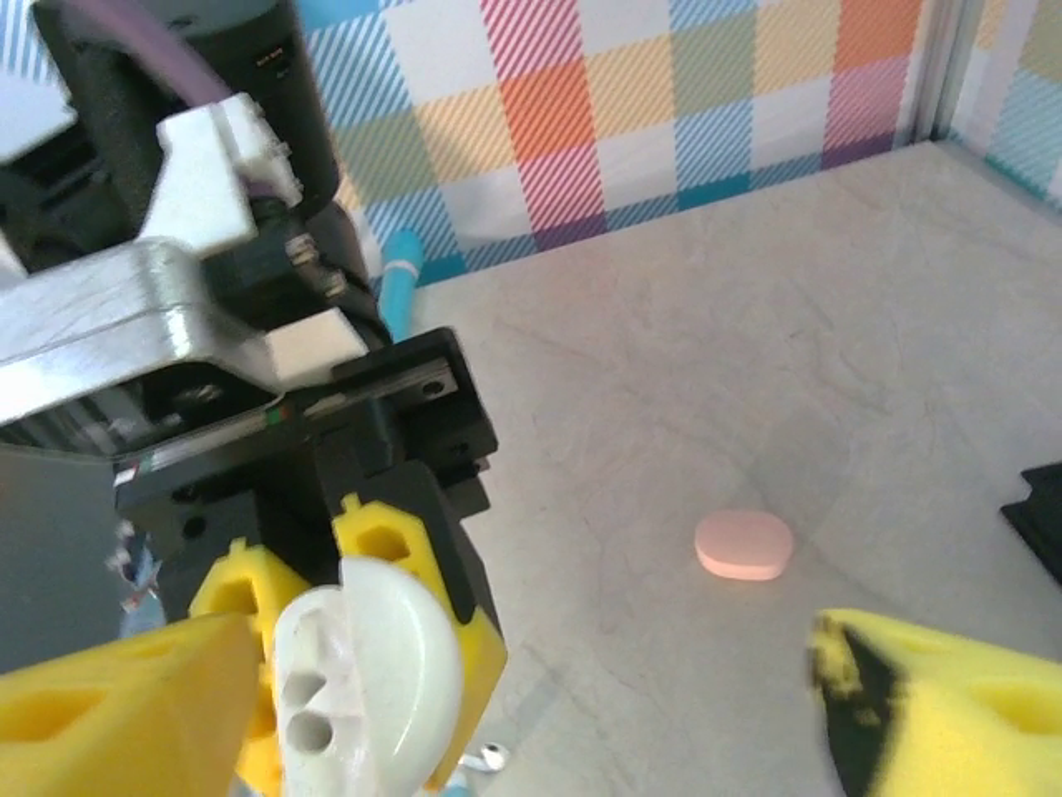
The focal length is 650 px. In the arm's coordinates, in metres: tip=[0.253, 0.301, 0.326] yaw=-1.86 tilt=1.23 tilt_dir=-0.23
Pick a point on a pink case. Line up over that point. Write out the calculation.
Pink case: pixel (744, 547)
Spot straight below the gripper: below the image
Offset right in the image ≈ 0.091 m
Offset up in the image ≈ 0.176 m
Image right, in the arm's axes = (cos(yaw), sin(yaw)) = (cos(-1.86), sin(-1.86)) = (-0.285, -0.958)
Image up, in the arm's axes = (-sin(yaw), cos(yaw)) = (0.958, -0.285)
Move = offset right × image right + offset up × image up = 0.091 × (-0.285, -0.958) + 0.176 × (0.958, -0.285) = (0.143, -0.137) m
New position = tip + move = (0.253, 0.301) + (0.143, -0.137) = (0.396, 0.164) m
Distance to move = √(0.143² + (-0.137)²) = 0.198 m
Already lined up (within 0.02 m)? 0.198 ≥ 0.02, so no
